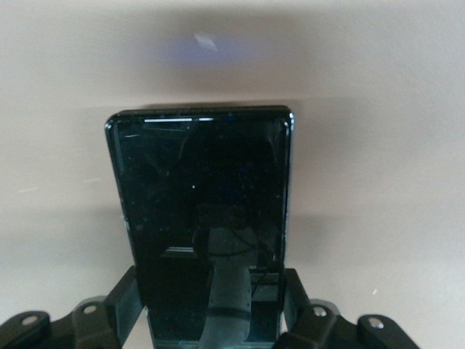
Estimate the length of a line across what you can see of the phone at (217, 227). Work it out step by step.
Actual size ≈ 6.8 cm
Edge pixels: (127, 230), (286, 226)
Size in pixels = √((286 − 127)² + (230 − 226)²) = 159 px
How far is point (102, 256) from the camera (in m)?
0.17
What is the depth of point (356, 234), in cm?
16.1
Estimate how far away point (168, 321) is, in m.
0.14
